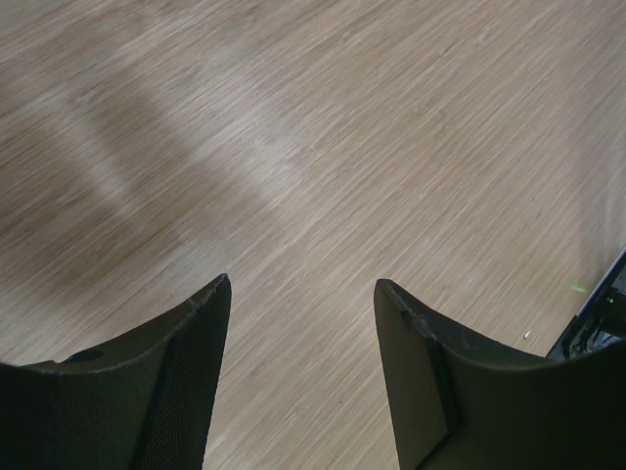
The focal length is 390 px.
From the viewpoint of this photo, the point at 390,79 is 8 inches away.
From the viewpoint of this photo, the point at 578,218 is 17 inches away.
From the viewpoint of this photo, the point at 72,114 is 5 inches away.
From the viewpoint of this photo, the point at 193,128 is 6 inches away.
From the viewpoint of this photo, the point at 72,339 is 6 inches away.
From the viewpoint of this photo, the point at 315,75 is 7 inches away.
